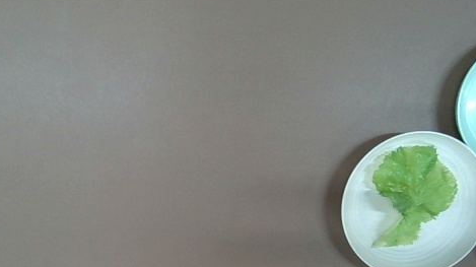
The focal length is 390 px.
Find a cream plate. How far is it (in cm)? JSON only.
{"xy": [462, 250], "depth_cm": 59.6}
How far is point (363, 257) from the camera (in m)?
0.60
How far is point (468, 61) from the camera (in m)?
0.58
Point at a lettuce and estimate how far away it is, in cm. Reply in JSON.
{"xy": [414, 187], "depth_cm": 59.2}
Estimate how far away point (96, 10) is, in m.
0.57
